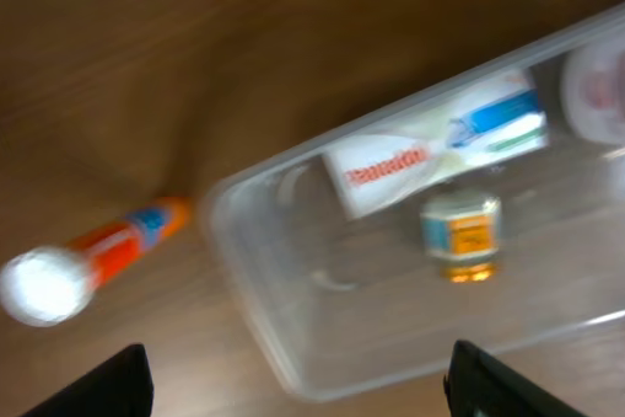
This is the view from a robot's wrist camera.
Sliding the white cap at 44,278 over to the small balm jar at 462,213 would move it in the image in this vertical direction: up.
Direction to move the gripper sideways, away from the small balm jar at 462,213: left.
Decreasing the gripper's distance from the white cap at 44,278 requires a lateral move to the left.
